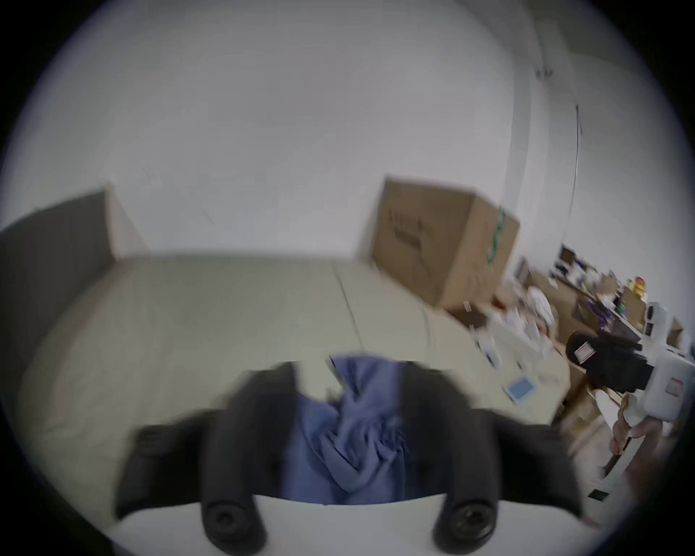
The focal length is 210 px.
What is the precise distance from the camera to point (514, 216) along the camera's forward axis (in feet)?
5.400

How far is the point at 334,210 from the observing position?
107.9cm

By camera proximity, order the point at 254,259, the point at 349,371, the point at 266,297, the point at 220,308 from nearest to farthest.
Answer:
1. the point at 349,371
2. the point at 220,308
3. the point at 266,297
4. the point at 254,259

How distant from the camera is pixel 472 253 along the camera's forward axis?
742 mm

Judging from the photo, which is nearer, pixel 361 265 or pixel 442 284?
pixel 442 284

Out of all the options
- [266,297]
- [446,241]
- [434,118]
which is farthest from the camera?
[434,118]

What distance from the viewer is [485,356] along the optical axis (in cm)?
57.1

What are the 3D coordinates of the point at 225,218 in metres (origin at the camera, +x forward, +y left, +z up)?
(0.855, 0.590, 0.290)

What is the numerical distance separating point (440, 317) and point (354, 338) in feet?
1.360

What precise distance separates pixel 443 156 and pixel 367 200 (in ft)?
2.275

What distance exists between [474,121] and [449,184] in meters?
0.634

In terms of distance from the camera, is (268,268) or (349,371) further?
(268,268)

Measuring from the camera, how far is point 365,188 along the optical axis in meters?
1.090

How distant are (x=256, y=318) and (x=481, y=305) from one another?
1.076 meters

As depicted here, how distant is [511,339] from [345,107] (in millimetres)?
1312

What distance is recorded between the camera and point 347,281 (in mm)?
882

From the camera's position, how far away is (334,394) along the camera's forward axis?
0.370 metres

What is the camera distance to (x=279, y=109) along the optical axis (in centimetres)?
71.1

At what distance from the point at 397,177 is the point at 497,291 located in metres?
0.955

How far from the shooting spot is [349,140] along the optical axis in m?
0.919

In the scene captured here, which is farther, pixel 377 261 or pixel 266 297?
pixel 377 261

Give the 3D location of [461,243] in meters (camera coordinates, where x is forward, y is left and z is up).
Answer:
(0.697, -0.430, 0.136)

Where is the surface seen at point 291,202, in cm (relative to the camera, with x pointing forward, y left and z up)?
(96.5, 28.0, 38.2)
